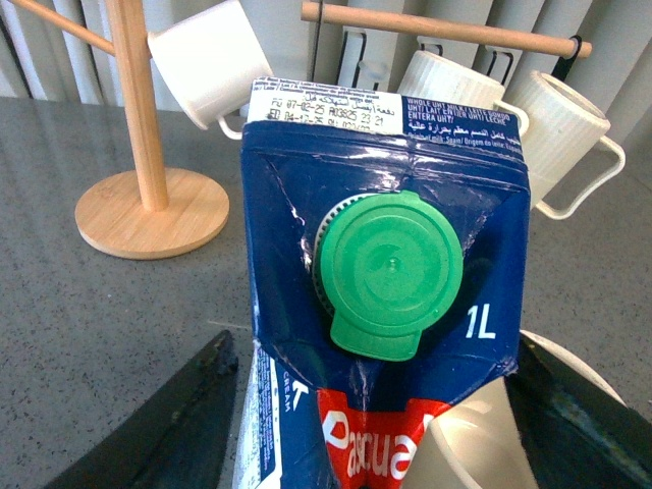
In the pointing direction, the distance still to close between the jaws and the cup seen at x=209, y=56 is 217mm.
I need to move sideways to line up with the green cap seen at x=390, y=250, and the move is 3mm right.
In the gripper's frame, the cup seen at x=209, y=56 sits relative to its pointing line, up or down, at 47mm up.
